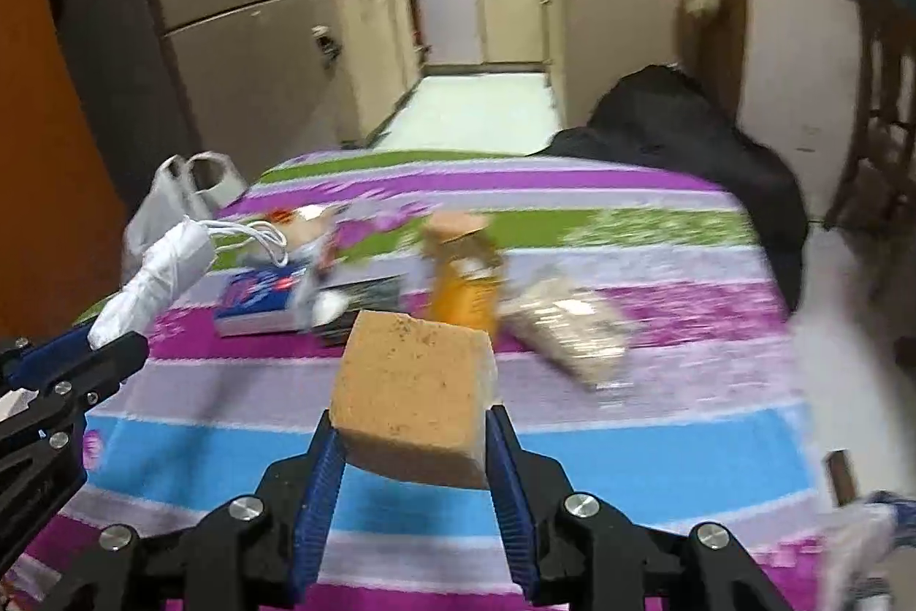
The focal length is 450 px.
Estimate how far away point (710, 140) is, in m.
0.944
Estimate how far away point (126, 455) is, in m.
0.248
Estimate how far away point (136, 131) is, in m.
0.754
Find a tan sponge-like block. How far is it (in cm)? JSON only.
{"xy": [414, 397], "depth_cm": 10.4}
